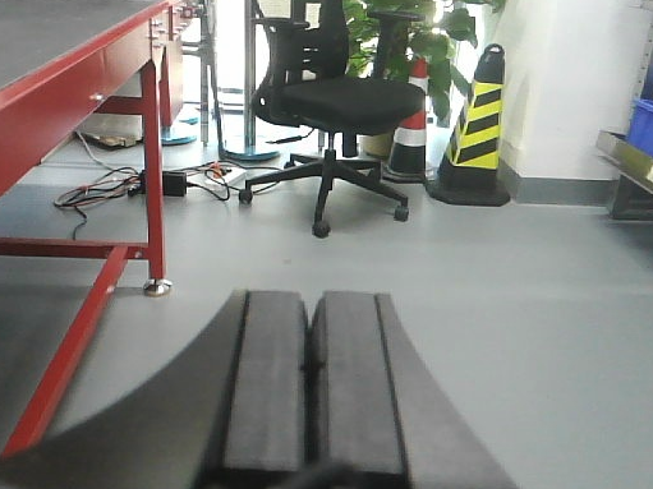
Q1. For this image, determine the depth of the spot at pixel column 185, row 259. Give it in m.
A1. 2.02

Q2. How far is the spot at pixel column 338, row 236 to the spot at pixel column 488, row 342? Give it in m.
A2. 0.71

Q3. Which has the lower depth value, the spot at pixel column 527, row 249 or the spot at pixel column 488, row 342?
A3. spot at pixel column 488, row 342

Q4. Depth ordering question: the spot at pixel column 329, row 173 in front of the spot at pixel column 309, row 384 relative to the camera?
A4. No

